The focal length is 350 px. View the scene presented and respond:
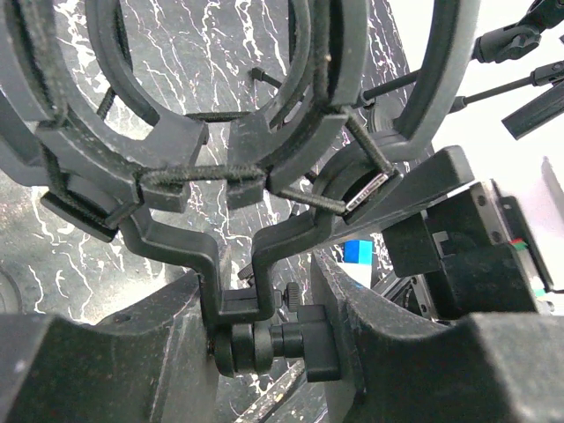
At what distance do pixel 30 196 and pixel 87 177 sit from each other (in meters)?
0.323

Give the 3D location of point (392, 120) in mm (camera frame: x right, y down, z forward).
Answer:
(221, -178, 650)

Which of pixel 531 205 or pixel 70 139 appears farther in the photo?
pixel 531 205

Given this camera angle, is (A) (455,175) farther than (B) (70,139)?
Yes

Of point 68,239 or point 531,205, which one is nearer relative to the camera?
point 531,205

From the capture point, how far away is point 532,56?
60.3cm

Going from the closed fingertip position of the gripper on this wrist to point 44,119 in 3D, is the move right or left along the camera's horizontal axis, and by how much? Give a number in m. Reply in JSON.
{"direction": "left", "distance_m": 0.038}

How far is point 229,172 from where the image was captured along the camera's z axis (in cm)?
7.0

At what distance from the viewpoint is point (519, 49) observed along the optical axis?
0.809 ft

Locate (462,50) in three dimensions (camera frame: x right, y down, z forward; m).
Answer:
(0.033, -0.029, 0.061)

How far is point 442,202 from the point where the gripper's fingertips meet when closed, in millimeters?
121

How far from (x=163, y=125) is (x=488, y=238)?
17.2cm

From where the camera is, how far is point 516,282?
16.6 cm

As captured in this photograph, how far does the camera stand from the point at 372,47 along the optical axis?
65.4cm

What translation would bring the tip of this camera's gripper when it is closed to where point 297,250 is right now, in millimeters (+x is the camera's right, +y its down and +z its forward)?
(8, -8, -57)

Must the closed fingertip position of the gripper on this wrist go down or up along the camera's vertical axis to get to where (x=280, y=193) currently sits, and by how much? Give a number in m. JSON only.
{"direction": "up", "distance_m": 0.023}

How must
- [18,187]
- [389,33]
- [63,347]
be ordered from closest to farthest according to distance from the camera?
[63,347] → [18,187] → [389,33]

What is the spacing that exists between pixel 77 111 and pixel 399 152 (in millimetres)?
64

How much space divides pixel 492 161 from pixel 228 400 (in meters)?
0.813

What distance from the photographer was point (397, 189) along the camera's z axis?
0.669 feet

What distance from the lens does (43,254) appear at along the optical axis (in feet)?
1.071

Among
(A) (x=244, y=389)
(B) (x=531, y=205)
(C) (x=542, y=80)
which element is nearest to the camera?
(A) (x=244, y=389)

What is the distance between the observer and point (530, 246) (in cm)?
16.7

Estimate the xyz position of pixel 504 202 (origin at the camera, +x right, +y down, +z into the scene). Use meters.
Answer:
(0.118, -0.006, 0.177)

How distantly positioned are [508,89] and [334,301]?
1.796ft

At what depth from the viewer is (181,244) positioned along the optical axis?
9.1cm
